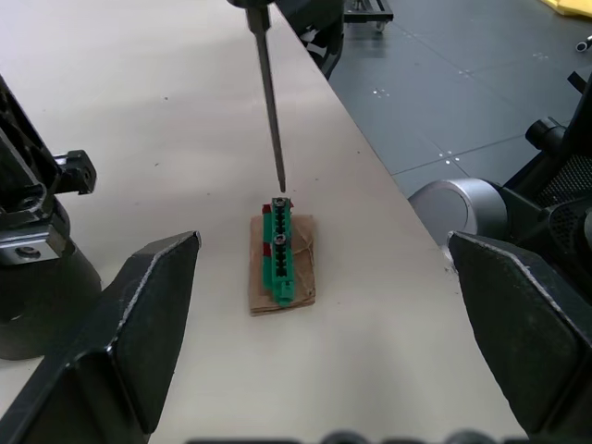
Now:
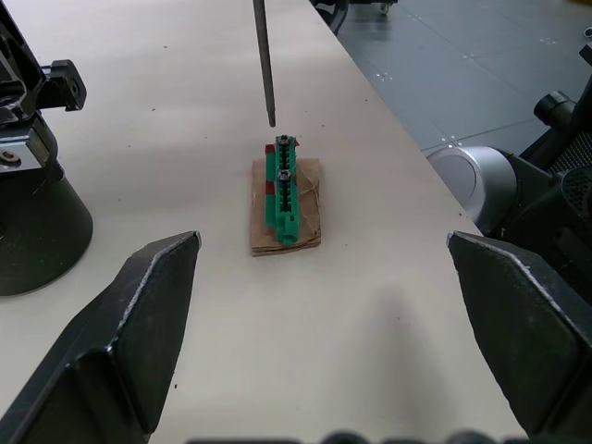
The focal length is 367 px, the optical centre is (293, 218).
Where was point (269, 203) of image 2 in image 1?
[266, 265]
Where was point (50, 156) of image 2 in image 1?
[66, 242]
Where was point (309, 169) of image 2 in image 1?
[303, 226]
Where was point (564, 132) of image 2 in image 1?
[555, 156]
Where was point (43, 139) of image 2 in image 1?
[60, 230]
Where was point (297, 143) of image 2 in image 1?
[292, 205]
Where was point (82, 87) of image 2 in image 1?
[93, 171]
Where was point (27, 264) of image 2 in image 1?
[42, 332]
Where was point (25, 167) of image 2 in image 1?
[44, 258]
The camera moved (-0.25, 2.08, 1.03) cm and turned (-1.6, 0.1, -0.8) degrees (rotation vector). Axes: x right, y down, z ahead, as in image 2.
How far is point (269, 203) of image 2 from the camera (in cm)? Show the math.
In image 1: (266, 265)
Lens distortion: small
With the camera's turn undone = (266, 265) rotated by (1.6, -0.1, 0.8) degrees = (265, 254)
Disparity in y = 254 − 203 = 51 px
Pixels from centre = 254 − 218 = 36 px
Depth = (focal length × move down − pixels from centre × move ahead) / disparity = (367 × 2.08 − 36 × 1.03) / 51 = (763.36 − 37.08) / 51 = 726.28 / 51 = 14.2 cm
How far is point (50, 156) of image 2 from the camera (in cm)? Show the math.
In image 1: (66, 242)
Lens distortion: small
With the camera's turn undone = (66, 242) rotated by (1.6, -0.1, 0.8) degrees = (65, 229)
Disparity in y = 229 − 156 = 73 px
Pixels from centre = 229 − 218 = 11 px
Depth = (focal length × move down − pixels from centre × move ahead) / disparity = (367 × 2.08 − 11 × 1.03) / 73 = (763.36 − 11.33) / 73 = 752.03 / 73 = 10.3 cm
